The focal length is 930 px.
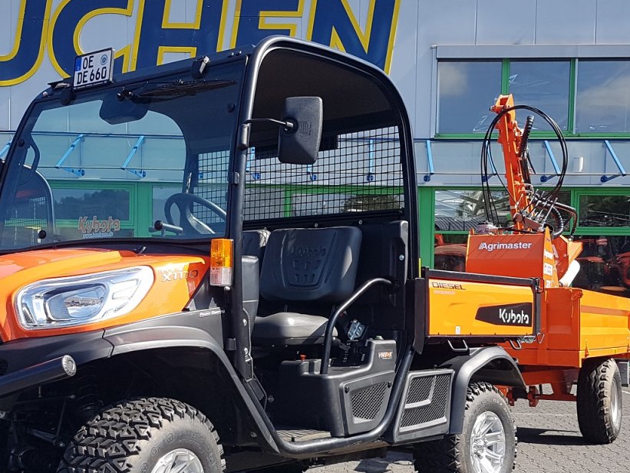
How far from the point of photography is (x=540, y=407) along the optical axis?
12.1 metres

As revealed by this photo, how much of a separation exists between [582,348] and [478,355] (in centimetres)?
251

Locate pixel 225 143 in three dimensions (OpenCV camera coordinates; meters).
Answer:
(-0.43, -0.45, 4.57)

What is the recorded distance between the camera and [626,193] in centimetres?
1678

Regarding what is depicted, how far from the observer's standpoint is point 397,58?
17344 millimetres

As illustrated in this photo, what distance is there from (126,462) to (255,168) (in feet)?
8.07

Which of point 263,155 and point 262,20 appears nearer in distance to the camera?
point 263,155

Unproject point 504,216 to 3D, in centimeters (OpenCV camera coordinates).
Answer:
(265, -27, 1304)

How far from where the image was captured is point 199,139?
469 cm

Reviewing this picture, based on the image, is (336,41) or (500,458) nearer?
(500,458)

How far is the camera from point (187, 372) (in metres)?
4.32

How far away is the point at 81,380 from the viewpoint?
4.17m

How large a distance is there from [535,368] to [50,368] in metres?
5.62

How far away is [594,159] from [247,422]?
1374 centimetres

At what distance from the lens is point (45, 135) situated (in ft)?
17.0

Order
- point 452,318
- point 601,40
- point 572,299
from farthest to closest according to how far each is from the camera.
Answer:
point 601,40, point 572,299, point 452,318

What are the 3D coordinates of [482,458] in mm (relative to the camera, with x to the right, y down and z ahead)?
(1069, 1414, 5897)

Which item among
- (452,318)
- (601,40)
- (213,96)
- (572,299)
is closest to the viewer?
(213,96)

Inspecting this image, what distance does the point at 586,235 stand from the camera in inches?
666

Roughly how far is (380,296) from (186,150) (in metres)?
1.50

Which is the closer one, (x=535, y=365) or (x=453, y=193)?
(x=535, y=365)

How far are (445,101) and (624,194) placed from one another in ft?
12.0

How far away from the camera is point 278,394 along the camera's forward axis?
15.8 ft
